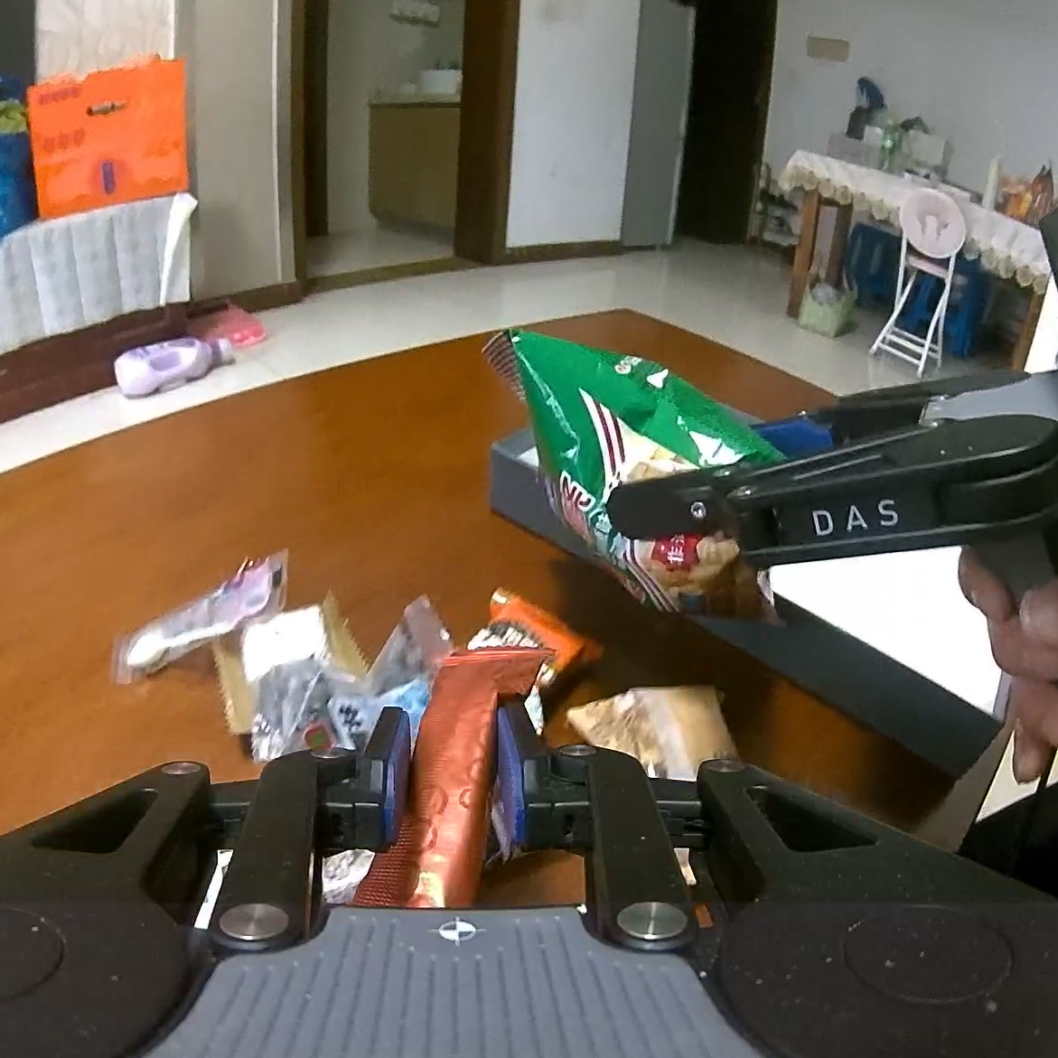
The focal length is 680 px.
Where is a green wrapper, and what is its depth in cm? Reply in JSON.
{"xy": [614, 420], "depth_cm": 21.9}
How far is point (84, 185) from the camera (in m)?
1.323
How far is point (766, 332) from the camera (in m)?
2.301
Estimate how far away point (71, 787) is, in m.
0.227
